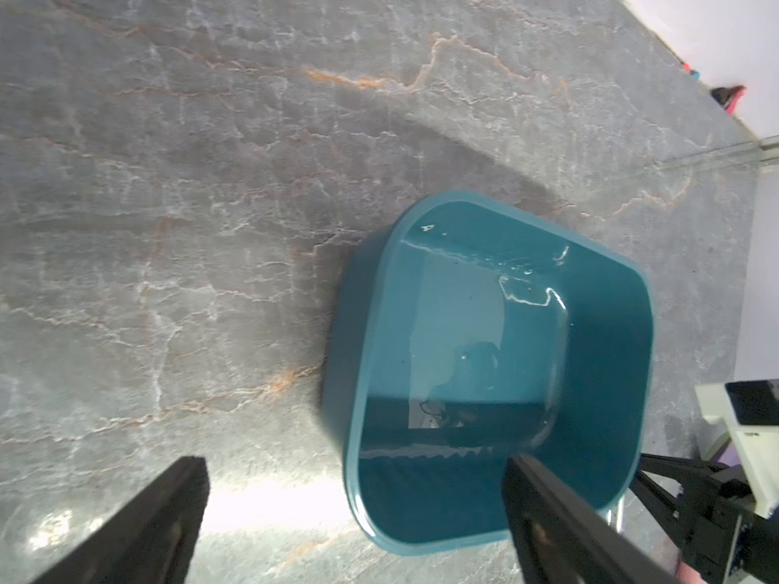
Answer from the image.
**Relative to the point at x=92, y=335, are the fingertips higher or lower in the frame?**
lower

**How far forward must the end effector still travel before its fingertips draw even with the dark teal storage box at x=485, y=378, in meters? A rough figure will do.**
0.14 m

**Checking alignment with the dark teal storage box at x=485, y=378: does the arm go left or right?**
right

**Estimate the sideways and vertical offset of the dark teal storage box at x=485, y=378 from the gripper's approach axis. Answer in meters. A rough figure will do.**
right 0.11 m, down 0.09 m

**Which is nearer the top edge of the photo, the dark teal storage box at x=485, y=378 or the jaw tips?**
the dark teal storage box at x=485, y=378

